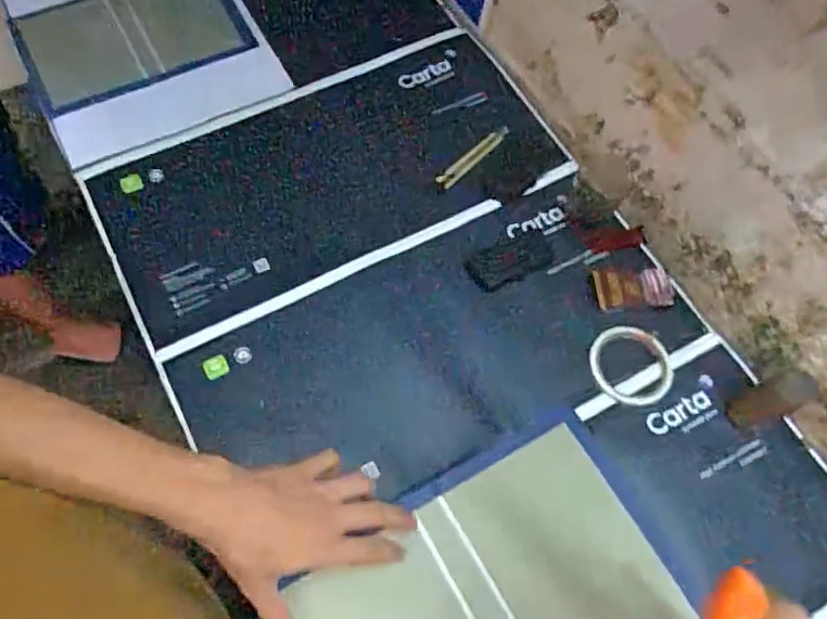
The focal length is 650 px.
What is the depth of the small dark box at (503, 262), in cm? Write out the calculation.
Opposite edges: (469, 277), (551, 244)
Real size ~ 11.4 cm
Size in pixels = sqrt((551 - 469)**2 + (277 - 244)**2) = 88 px
Distance from the camera = focal length * real size / size in pixels = 650 * 11.4 / 88 = 84.2 cm
